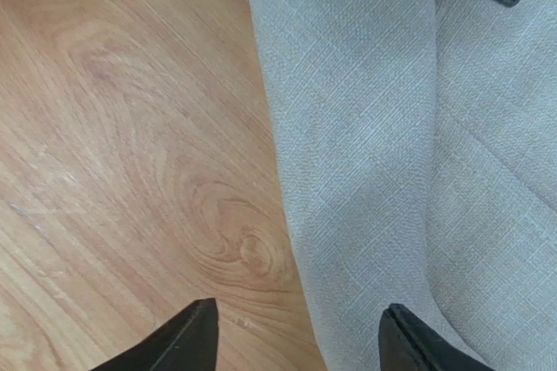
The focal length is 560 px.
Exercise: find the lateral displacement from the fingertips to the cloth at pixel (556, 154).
93 mm right

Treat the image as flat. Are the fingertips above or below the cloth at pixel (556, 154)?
below

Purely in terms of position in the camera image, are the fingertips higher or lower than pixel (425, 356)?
higher

